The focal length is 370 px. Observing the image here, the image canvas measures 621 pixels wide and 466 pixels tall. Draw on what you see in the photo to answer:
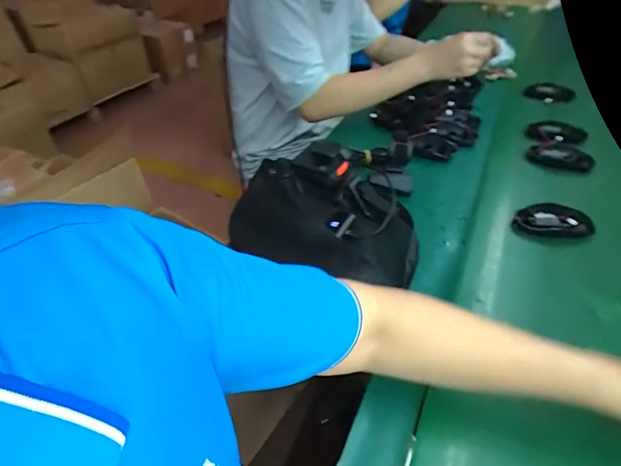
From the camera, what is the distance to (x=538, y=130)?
28.55 inches

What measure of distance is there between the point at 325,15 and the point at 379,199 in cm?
52.1

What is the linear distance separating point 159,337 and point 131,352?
13 mm

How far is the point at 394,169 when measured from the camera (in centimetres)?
58.1

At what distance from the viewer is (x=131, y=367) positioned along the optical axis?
0.535 ft

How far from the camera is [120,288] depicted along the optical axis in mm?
159

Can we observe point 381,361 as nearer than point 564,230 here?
Yes

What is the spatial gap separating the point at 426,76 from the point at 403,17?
722 mm

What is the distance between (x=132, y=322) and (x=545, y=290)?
502mm

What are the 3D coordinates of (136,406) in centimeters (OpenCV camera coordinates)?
(-7.8, 7.7, 16.7)

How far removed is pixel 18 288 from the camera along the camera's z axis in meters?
0.140

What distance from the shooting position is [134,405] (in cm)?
16.6

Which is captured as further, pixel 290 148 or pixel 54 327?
pixel 290 148

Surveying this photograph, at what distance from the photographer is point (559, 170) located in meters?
0.644

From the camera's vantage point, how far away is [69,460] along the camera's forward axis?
0.436ft

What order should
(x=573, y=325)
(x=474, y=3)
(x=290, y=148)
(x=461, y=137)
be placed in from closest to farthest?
1. (x=573, y=325)
2. (x=461, y=137)
3. (x=290, y=148)
4. (x=474, y=3)

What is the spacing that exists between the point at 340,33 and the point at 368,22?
113 mm

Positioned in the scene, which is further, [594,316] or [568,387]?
[594,316]

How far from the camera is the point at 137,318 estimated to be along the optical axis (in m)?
0.162

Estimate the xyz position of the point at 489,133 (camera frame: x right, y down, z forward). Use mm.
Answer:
(351, -195, 732)

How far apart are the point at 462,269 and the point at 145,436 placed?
43.1cm

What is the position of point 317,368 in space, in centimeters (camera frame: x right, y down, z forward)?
(0.5, 9.7, 26.7)

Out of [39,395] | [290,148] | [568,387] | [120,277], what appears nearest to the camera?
[39,395]
